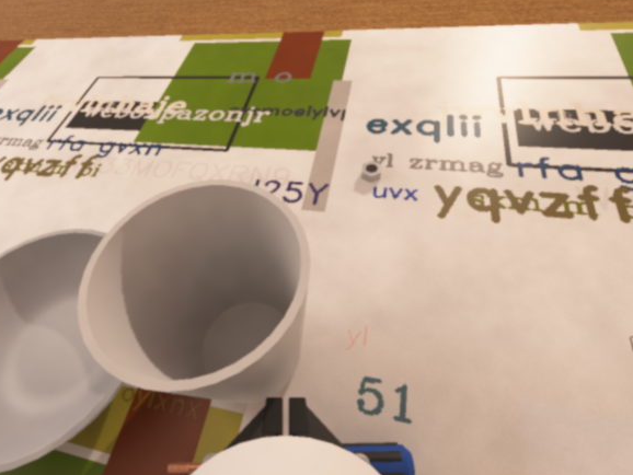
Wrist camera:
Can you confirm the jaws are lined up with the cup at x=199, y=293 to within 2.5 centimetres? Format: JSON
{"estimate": false}
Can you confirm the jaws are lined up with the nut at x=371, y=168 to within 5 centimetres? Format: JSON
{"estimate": false}
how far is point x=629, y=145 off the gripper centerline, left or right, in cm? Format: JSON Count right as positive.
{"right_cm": 22.4}
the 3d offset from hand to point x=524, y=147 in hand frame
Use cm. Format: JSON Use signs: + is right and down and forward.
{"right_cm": 16.3, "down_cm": -13.0, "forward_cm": 10.6}
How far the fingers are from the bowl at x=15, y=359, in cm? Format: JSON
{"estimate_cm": 16.8}
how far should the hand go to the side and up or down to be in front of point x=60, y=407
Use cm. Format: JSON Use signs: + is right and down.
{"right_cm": -11.9, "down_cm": 2.0}
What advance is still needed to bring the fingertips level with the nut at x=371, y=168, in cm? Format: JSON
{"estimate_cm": 11.0}
